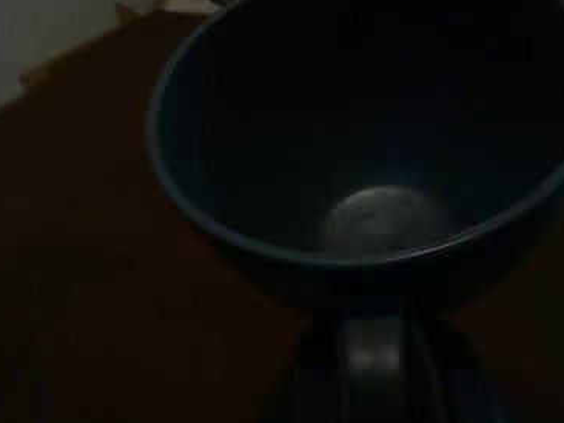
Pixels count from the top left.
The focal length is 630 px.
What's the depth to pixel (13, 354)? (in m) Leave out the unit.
0.27
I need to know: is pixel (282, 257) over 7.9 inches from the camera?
no
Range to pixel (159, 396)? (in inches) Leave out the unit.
9
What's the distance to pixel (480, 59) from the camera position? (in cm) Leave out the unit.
13
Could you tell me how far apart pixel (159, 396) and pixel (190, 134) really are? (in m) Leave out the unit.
0.14
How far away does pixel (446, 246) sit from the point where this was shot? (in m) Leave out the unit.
0.08
